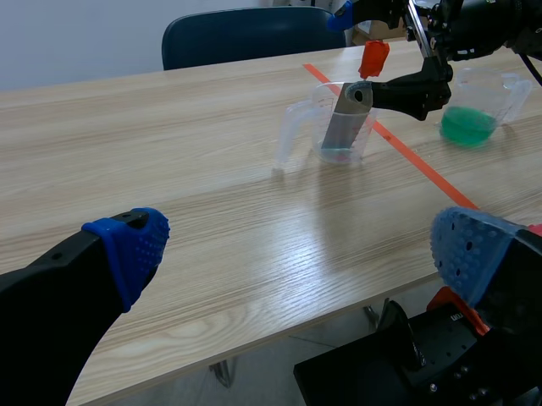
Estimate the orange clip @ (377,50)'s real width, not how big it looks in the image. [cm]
2.1
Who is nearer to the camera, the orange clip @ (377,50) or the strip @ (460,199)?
orange clip
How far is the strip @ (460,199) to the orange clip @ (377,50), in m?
0.228
